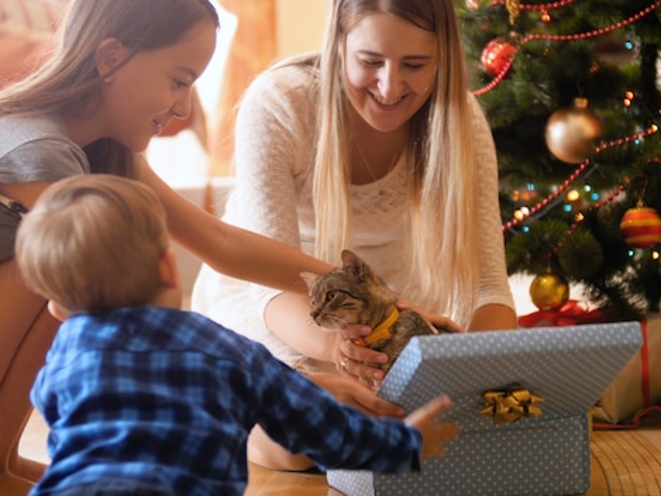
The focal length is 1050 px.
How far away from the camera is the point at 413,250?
2.13 meters

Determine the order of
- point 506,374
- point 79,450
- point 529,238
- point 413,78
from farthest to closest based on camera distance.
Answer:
point 529,238
point 413,78
point 506,374
point 79,450

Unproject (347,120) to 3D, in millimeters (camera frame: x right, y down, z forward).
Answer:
(33, -250, 2054)

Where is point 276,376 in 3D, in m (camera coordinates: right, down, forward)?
(-0.06, 0.15, 1.20)

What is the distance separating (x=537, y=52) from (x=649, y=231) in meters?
0.49

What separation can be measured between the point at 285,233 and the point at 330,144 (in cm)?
20

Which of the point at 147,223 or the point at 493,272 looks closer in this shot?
the point at 147,223

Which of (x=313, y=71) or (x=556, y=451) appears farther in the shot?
(x=313, y=71)

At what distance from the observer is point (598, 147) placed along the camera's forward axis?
95.3 inches

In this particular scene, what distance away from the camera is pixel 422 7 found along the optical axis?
73.0 inches

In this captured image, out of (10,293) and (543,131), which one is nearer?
(10,293)

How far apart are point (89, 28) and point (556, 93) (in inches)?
49.0

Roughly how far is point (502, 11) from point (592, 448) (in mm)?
1068

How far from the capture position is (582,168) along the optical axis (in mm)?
2509

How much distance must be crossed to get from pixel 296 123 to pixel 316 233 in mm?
224

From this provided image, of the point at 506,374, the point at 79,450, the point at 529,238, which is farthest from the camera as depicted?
the point at 529,238

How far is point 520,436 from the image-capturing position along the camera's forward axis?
1.63 m

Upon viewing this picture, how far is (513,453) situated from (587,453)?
135 millimetres

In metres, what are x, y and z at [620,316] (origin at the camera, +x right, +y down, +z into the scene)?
(0.65, 0.15, 2.37)

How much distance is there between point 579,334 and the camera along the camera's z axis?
57.2 inches

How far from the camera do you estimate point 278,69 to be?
2.13 meters

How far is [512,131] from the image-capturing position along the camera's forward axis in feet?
8.45

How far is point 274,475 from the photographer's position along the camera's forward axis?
1928mm
